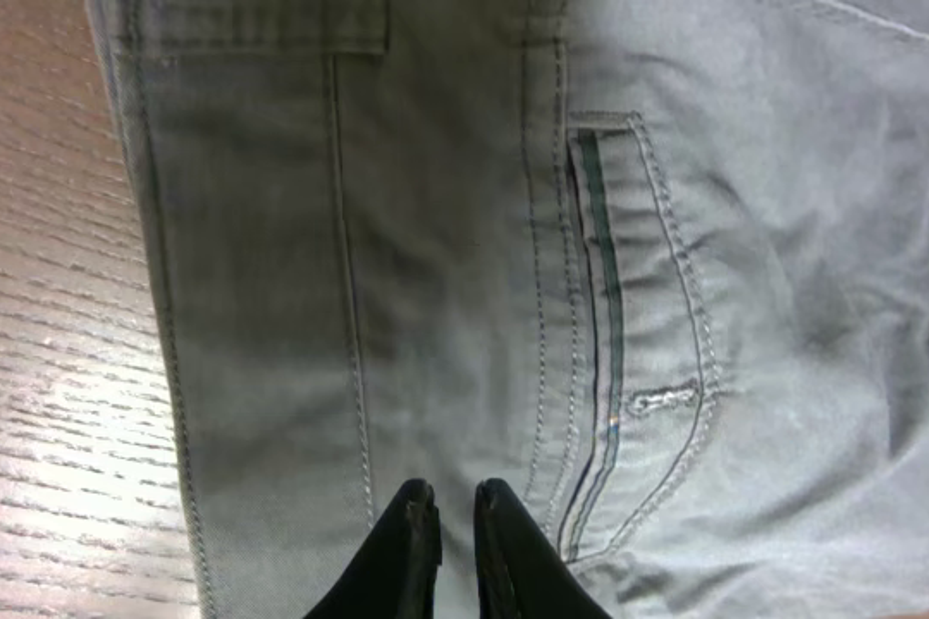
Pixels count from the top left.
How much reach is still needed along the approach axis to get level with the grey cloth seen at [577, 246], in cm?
5.1cm.
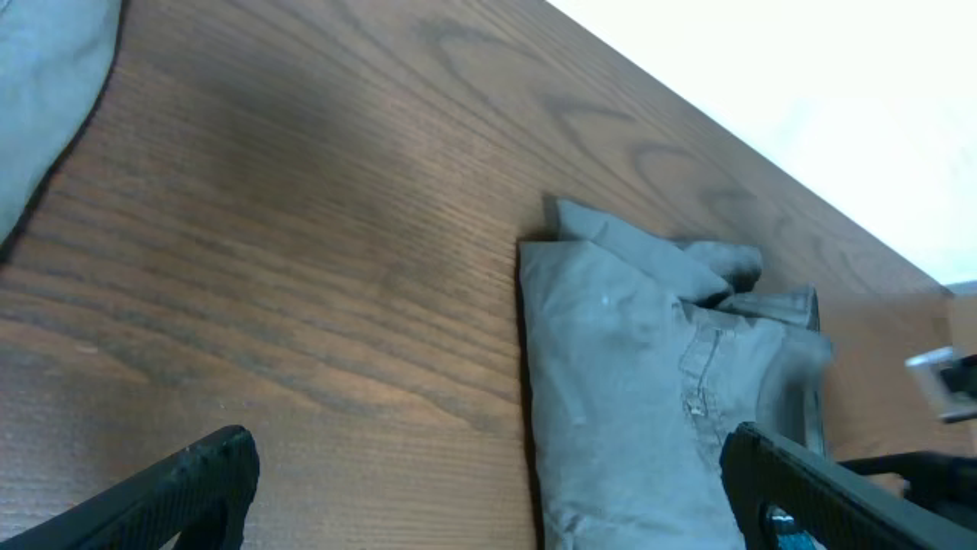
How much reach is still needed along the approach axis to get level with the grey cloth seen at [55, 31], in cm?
15.4cm.
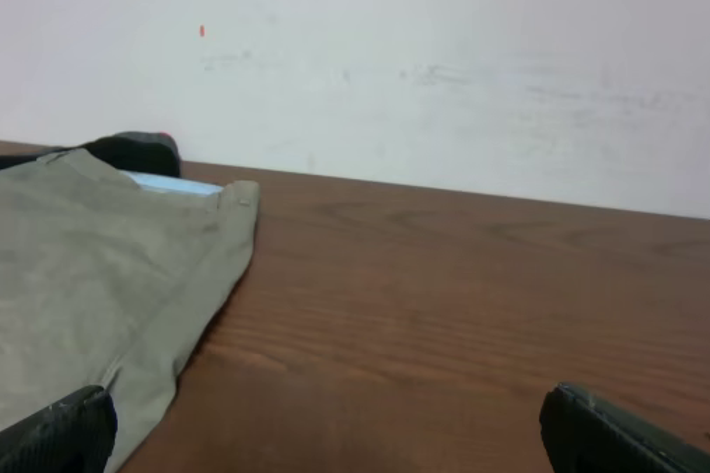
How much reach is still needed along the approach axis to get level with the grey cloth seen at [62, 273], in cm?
20.8cm.
